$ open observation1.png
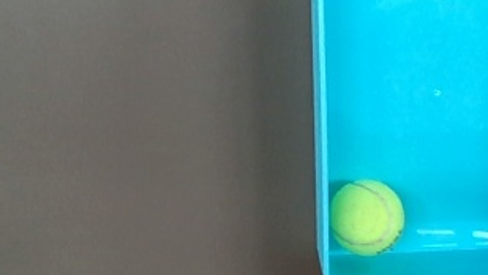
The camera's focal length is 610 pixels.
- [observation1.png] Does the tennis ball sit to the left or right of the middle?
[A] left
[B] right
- B
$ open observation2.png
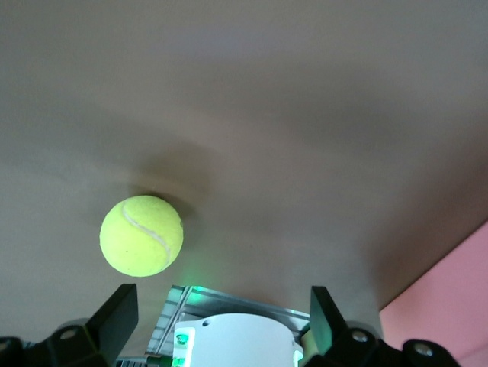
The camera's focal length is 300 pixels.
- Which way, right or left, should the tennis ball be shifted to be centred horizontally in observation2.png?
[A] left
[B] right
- B
